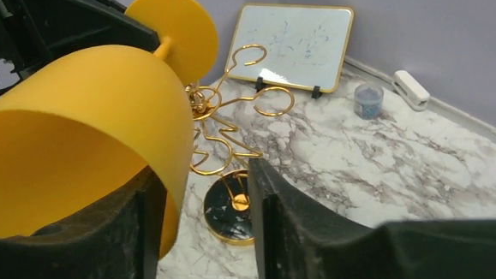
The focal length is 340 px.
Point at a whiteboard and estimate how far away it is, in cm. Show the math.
Location: (304, 38)
Opposite edges: (234, 34), (345, 51)
Size in the image = √((345 − 234)² + (51 − 34)²) = 112 px
Physical size ≈ 29.4 cm
Depth = focal length × physical size / size in the image = 340 × 29.4 / 112 = 89.2 cm
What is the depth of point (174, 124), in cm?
13.1
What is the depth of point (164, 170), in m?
0.113
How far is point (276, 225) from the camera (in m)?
0.079
